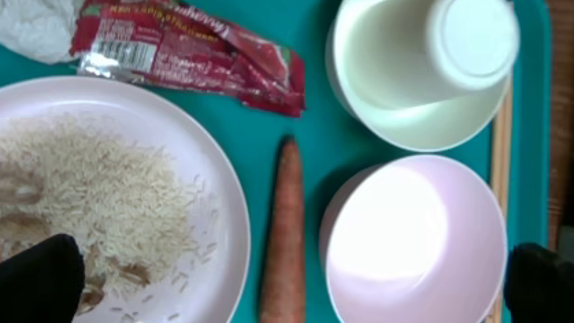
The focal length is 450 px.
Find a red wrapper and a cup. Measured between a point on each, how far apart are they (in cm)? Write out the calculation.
Red wrapper: pixel (150, 40), depth: about 24.2 cm
Cup: pixel (436, 37), depth: about 21.8 cm
Gap in the image plane: about 14.8 cm
Depth gap = 24.2 - 21.8 = 2.4 cm
Distance = sqrt(gap in the image plane^2 + depth gap^2) = sqrt(14.8^2 + 2.4^2) = 15.0 cm
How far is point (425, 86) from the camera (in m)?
0.231
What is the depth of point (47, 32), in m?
0.220
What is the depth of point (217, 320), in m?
0.253
